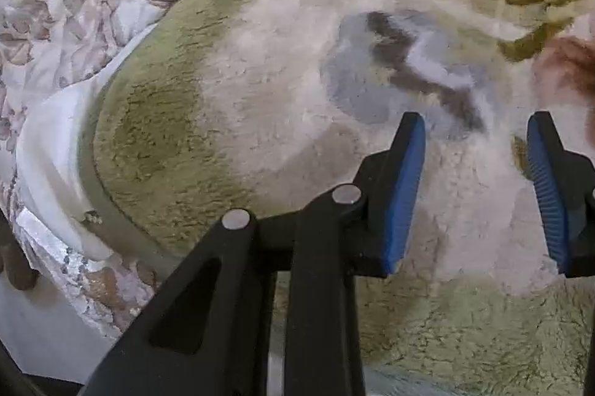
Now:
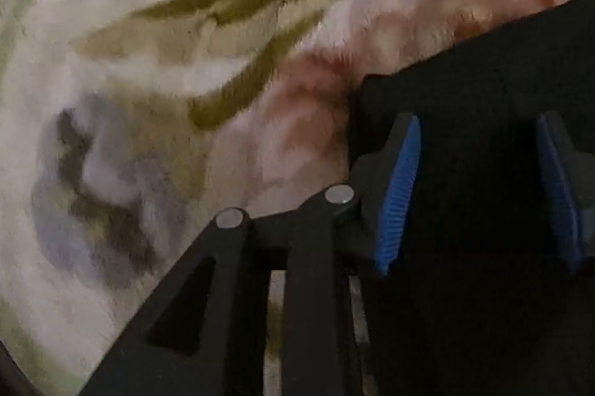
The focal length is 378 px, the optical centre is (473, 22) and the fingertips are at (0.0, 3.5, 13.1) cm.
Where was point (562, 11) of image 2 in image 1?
out of view
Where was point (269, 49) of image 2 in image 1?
[542, 29]
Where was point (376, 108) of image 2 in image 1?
out of view
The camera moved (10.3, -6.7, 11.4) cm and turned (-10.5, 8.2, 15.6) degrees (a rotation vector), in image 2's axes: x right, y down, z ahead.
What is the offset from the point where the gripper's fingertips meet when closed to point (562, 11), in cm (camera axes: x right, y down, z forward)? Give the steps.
In image 1: out of view, so can't triangulate
Depth ~ 17.2 cm
Right of the camera = (x - centre x) * depth / focal length = (562 - 473) * 17.2 / 378 = 4.0 cm
Down from the camera = (y - centre y) * depth / focal length = (11 - 22) * 17.2 / 378 = -0.5 cm
From the fingertips = (right, down, depth) - fingertips = (4.0, -0.5, 17.2) - (0.0, 3.5, 13.1) = (4.0, -4.0, 4.1) cm
Would the fingertips close on that exact spot? no
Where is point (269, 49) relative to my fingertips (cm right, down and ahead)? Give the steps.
In image 1: (542, 29)
Lens distortion: too large to triangulate
Depth ~ 16.2 cm
Right of the camera ~ -9.7 cm
Down from the camera ~ 1.3 cm
From the fingertips = (right, down, depth) - fingertips = (-9.7, 1.3, 16.2) - (0.0, 3.5, 13.1) = (-9.7, -2.2, 3.1) cm
Would the fingertips close on that exact spot? no
